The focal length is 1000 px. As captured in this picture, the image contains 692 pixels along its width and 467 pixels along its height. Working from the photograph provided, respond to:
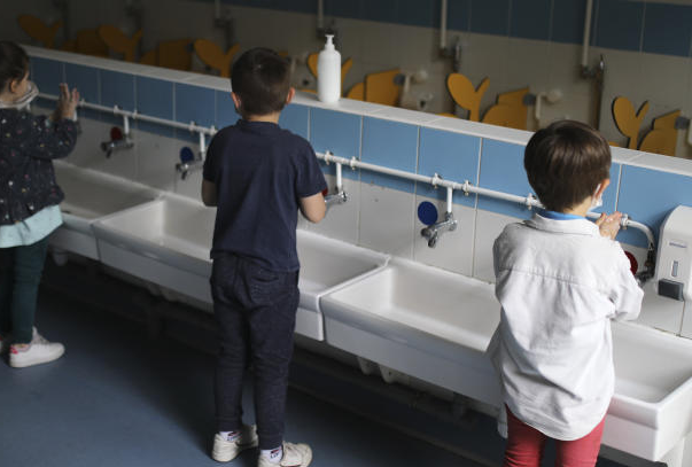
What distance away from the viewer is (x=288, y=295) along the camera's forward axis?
281 cm

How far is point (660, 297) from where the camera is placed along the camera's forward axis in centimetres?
269

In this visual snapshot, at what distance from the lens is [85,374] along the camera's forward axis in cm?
356

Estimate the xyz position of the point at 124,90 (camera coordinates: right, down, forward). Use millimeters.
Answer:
(-859, -556, 3848)

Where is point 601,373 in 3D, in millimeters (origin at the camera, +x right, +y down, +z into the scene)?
(564, 310, 2238)

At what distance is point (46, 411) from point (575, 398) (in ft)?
6.18

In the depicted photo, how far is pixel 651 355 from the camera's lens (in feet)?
8.75

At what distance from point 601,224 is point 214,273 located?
1.07 m

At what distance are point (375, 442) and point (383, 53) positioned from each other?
260cm

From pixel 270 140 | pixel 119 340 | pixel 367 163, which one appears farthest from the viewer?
pixel 119 340

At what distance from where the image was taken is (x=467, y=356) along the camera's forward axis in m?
2.60

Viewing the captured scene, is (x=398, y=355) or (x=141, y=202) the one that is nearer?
(x=398, y=355)

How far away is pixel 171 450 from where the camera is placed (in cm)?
310

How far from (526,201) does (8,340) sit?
2.04m

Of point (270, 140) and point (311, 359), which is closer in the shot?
point (270, 140)

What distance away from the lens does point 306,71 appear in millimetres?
5492

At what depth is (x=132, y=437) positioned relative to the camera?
3.17 m

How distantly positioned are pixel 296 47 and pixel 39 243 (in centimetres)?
250

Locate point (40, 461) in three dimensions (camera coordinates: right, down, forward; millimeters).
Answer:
(-942, 705, 3020)

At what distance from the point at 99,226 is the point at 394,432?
1.24 m

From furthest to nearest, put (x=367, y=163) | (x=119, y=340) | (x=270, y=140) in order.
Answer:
(x=119, y=340), (x=367, y=163), (x=270, y=140)

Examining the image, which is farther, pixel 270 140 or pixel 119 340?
pixel 119 340

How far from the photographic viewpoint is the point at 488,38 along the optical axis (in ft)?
15.9
